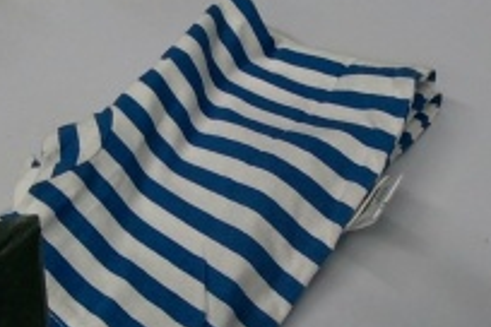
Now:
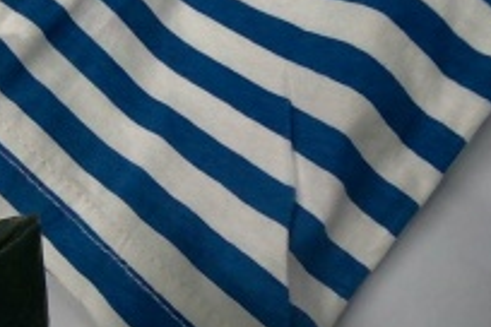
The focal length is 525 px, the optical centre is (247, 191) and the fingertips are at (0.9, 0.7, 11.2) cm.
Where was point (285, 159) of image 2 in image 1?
[200, 295]
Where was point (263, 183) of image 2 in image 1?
[187, 310]
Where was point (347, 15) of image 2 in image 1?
[240, 212]
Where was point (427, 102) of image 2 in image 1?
[283, 263]
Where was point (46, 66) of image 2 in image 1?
[55, 234]
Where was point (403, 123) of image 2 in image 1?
[270, 275]
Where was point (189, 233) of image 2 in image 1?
out of view
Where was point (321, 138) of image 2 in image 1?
[222, 283]
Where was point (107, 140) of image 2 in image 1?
[90, 281]
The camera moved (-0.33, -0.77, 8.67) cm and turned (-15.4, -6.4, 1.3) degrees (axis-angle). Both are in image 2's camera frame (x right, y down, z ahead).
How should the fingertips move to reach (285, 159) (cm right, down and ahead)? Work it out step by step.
Match in image 1: (200, 295)
Lens distortion: small
Without the rotation = (200, 295) rotated by (15.4, 6.4, -1.3) degrees = (260, 153)
Disparity in x = 260 − 285 = -25 px
Pixels from centre = 260 − 247 = 13 px
Depth = (focal length × move right − pixels from centre × move ahead) ÷ disparity = (525 × (-0.33) − 13 × 8.67) ÷ (-25) = (-173.25 − 112.71) ÷ (-25) = -285.96 ÷ (-25) = 11.4 cm
Right of the camera = (x − centre x) × depth ÷ focal length = (285 − 247) × 11.4 ÷ 525 = 0.8 cm
Down from the camera = (y − centre y) × depth ÷ focal length = (159 − 191) × 11.4 ÷ 525 = -0.7 cm
Offset = (right, down, depth) − fingertips = (0.8, -0.7, 11.4) − (0.9, 0.7, 11.2) = (-0.1, -1.4, 0.2) cm
Between the fingers? maybe
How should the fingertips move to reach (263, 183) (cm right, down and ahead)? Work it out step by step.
Match in image 1: (187, 310)
Lens distortion: small
Without the rotation = (187, 310) rotated by (15.4, 6.4, -1.3) degrees = (248, 167)
Disparity in y = 167 − 183 = -16 px
Pixels from centre = 167 − 191 = -24 px
Depth = (focal length × move down − pixels from centre × move ahead) ÷ disparity = (525 × (-0.77) − (-24) × 8.67) ÷ (-16) = (-404.25 − (-208.08)) ÷ (-16) = -196.17 ÷ (-16) = 12.3 cm
Right of the camera = (x − centre x) × depth ÷ focal length = (263 − 247) × 12.3 ÷ 525 = 0.4 cm
Down from the camera = (y − centre y) × depth ÷ focal length = (183 − 191) × 12.3 ÷ 525 = -0.2 cm
Offset = (right, down, depth) − fingertips = (0.4, -0.2, 12.3) − (0.9, 0.7, 11.2) = (-0.5, -0.9, 1.1) cm
Between the fingers? maybe
